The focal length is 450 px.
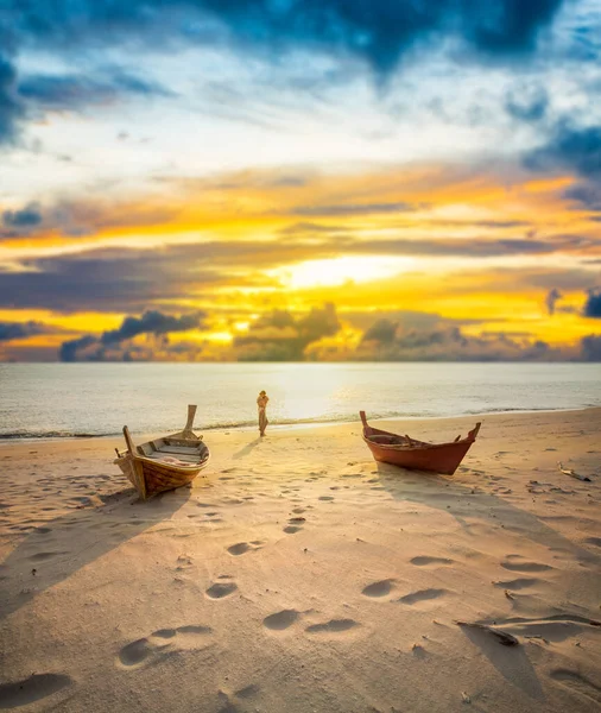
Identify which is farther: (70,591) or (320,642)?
(70,591)

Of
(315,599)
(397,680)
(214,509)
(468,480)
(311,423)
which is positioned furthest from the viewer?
(311,423)

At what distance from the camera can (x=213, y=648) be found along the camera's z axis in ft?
15.1

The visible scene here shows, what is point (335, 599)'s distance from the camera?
215 inches

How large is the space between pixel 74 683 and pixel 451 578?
4.45m

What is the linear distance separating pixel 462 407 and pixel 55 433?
3466 cm

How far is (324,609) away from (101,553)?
12.5ft

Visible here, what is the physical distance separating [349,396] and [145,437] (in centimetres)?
3946

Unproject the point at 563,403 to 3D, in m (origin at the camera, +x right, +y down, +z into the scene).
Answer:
(27.69, 4.94, 47.44)

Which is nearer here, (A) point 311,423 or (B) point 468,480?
(B) point 468,480

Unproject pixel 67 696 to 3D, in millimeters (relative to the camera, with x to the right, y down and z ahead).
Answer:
(-2089, 3046, 4035)

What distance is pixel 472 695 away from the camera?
394 cm

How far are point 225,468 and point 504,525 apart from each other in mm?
8432

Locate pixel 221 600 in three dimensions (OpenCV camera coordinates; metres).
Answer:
(-0.96, 2.97, 5.49)

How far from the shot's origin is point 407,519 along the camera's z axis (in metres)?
8.16

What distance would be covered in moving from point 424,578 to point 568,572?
6.56ft

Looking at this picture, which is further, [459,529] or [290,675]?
[459,529]

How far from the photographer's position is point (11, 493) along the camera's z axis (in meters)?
10.9

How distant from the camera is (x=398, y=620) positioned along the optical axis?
4973mm

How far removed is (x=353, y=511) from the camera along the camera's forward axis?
8.70 metres

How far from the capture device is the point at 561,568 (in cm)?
621

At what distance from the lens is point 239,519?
8391mm

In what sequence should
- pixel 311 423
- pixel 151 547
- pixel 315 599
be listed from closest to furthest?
pixel 315 599
pixel 151 547
pixel 311 423
